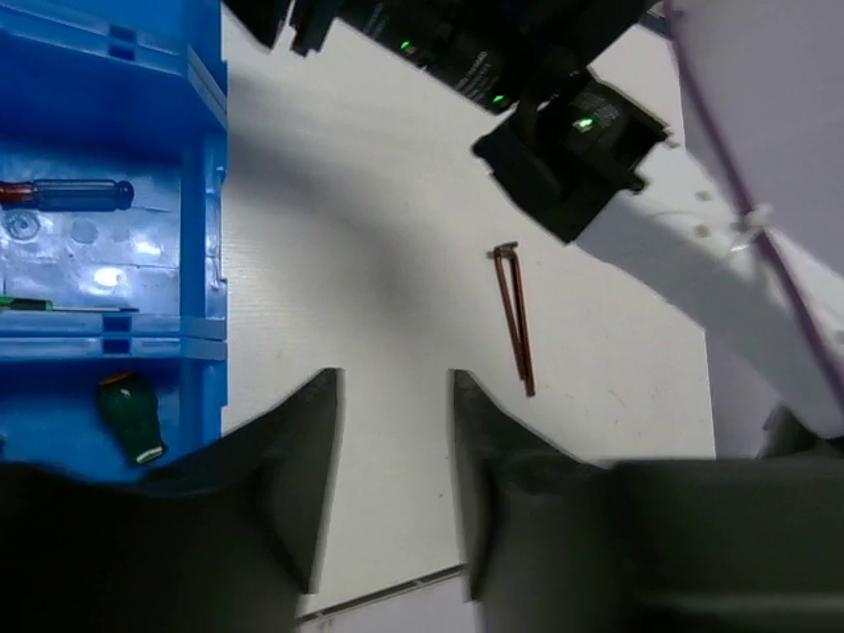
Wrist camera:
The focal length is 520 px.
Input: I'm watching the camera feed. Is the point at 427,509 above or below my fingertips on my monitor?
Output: below
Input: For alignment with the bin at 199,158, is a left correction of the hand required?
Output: yes
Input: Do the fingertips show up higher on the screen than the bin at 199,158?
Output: no
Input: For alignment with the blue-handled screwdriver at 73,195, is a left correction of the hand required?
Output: yes
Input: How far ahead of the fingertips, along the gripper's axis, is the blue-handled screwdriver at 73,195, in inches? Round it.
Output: 8 in
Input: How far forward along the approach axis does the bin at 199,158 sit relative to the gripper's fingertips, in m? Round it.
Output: 0.22 m
